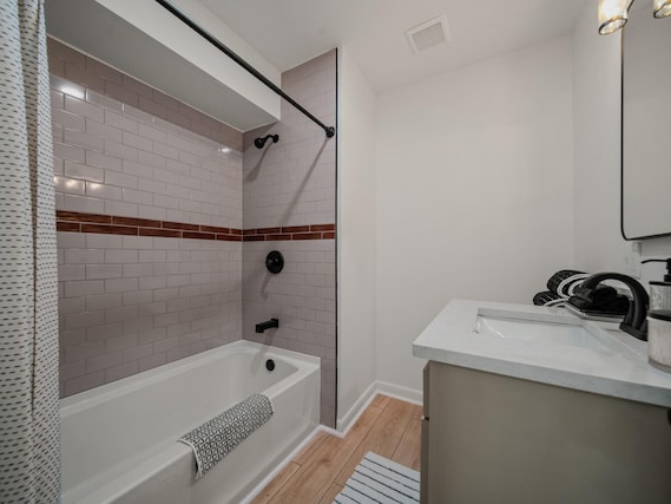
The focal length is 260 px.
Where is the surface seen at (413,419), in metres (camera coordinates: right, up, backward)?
(0.53, -1.15, -1.80)

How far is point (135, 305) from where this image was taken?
56.1 inches

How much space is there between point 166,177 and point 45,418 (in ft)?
4.38

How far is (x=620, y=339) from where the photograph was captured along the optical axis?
77cm

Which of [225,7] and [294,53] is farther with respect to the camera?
[294,53]

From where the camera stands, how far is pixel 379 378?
213 centimetres

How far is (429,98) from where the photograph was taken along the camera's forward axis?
6.48 ft

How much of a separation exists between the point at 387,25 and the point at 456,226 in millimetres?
1312

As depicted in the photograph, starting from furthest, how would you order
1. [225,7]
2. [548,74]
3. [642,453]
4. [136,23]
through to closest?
[548,74]
[225,7]
[136,23]
[642,453]

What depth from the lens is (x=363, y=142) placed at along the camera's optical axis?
1.96m

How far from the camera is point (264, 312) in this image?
195cm

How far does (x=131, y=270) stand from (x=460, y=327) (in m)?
1.66

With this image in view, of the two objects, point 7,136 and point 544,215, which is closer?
point 7,136

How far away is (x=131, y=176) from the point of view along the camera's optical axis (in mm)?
1411

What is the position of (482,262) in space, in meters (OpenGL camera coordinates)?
(0.99, -0.07, -1.81)

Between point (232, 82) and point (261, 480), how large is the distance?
7.08ft

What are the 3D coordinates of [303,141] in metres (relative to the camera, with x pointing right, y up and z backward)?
(-0.23, 0.77, -1.79)

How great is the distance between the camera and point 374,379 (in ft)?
6.96

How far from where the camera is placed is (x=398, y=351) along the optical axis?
81.1 inches

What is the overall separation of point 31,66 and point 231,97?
1064 mm

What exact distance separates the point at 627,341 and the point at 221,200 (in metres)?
2.13

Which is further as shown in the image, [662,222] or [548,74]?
[548,74]

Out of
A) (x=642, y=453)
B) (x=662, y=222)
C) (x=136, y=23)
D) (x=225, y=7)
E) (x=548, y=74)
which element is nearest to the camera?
(x=642, y=453)
